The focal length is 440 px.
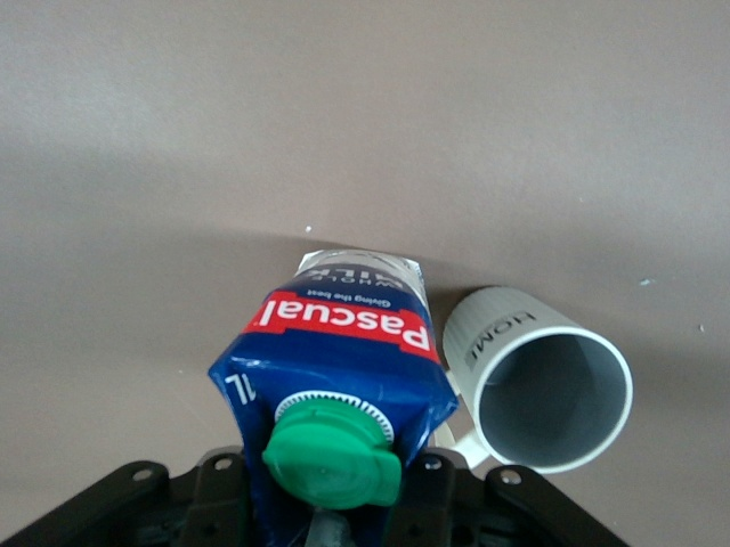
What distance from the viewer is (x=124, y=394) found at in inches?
12.31

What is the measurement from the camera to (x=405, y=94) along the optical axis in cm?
27.5

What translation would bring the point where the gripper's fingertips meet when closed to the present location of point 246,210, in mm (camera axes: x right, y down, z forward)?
(-69, -107, 123)

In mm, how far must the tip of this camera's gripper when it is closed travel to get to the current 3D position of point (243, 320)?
162

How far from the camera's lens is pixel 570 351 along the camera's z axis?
25.9 centimetres

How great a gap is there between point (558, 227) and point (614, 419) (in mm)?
133

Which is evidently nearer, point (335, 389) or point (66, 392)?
point (335, 389)

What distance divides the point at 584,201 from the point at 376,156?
0.466 ft

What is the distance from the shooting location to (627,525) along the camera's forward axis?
35.3cm

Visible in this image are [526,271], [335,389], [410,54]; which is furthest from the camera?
[526,271]

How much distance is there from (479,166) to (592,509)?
0.28 metres

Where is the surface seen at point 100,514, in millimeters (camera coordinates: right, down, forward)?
(-58, 51, 95)

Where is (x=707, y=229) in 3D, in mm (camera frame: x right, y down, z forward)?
(233, -34, 301)

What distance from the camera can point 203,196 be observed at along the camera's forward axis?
11.21 inches

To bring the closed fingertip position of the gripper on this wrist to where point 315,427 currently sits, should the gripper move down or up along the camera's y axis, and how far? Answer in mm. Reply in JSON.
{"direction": "up", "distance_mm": 25}

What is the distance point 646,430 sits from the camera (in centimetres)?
33.4

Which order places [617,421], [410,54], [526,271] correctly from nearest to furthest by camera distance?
[617,421]
[410,54]
[526,271]

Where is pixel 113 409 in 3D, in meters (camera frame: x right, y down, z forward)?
(-0.183, 0.094, 0.315)

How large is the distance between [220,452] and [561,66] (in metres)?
0.29

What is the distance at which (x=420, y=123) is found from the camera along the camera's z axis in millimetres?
279

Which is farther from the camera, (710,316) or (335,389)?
(710,316)

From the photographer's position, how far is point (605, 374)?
22.6 cm

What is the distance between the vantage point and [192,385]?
313 millimetres

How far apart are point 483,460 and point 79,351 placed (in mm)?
300

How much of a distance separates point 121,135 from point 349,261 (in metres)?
0.18

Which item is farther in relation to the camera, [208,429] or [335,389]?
[208,429]

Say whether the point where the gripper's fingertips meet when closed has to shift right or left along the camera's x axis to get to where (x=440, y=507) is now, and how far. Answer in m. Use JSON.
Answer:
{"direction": "right", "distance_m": 0.026}
